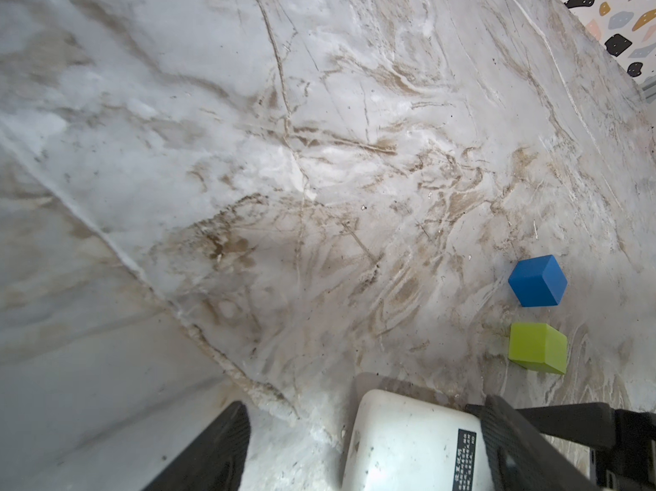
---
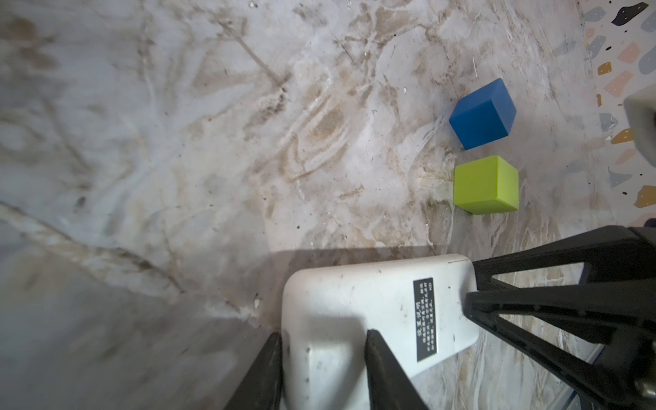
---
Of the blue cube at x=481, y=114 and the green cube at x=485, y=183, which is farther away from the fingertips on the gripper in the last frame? blue cube
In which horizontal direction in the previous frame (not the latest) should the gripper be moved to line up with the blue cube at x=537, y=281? right
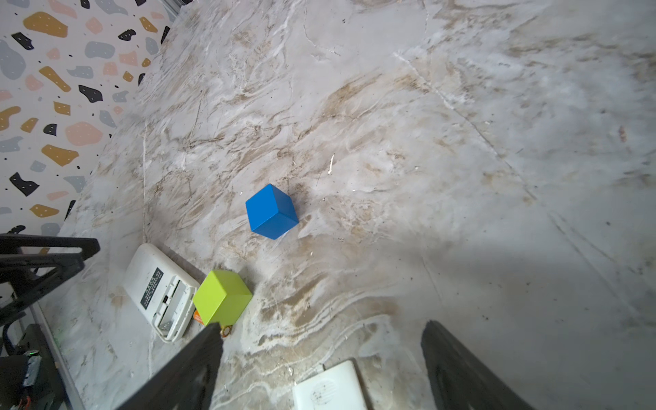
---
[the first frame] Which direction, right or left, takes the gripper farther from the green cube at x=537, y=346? left
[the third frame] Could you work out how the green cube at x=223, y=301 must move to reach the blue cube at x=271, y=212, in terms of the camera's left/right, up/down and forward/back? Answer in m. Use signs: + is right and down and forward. 0.037, -0.064, 0.005
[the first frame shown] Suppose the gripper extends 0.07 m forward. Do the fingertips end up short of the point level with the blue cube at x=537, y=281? Yes.
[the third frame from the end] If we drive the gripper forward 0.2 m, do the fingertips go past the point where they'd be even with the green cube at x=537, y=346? Yes.
